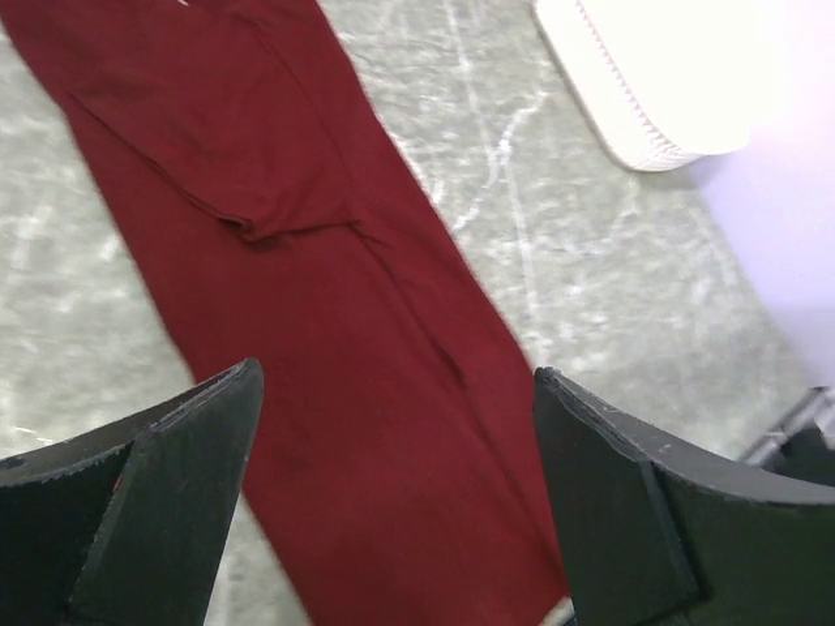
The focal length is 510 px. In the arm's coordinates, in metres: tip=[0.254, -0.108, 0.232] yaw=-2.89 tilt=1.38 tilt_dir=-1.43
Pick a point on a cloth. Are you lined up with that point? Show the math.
Cloth: pixel (288, 241)
Going straight down, the gripper lands at: (243, 479)
Offset right in the image ≈ 0.006 m
Offset up in the image ≈ 0.178 m
Image right, in the arm's axes = (cos(yaw), sin(yaw)) = (cos(-2.89), sin(-2.89)) = (-0.969, -0.249)
Image up, in the arm's axes = (-sin(yaw), cos(yaw)) = (0.249, -0.969)
Move = offset right × image right + offset up × image up = 0.006 × (-0.969, -0.249) + 0.178 × (0.249, -0.969) = (0.039, -0.174) m
Goal = tip + move = (0.254, -0.108) + (0.039, -0.174) = (0.293, -0.282) m
Length of the move = √(0.039² + (-0.174)²) = 0.178 m
Lined up (within 0.02 m)? 0.178 ≥ 0.02, so no
